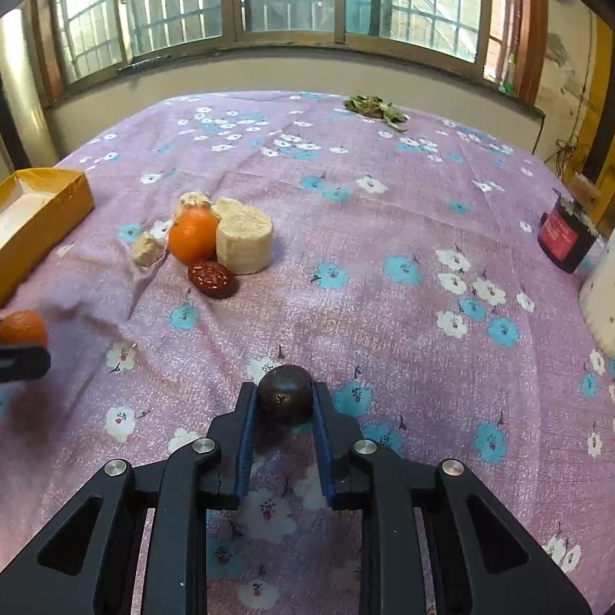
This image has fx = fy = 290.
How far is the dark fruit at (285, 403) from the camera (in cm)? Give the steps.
Real size ≈ 2.5 cm
Edges: (285, 364), (285, 425)
Size in pixels = 425 − 364 = 61 px
Depth = focal length × real size ÷ size in pixels = 290 × 2.5 ÷ 61 = 11.9 cm
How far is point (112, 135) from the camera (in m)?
0.395
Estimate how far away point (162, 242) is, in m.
0.187
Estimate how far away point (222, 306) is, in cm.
15.7
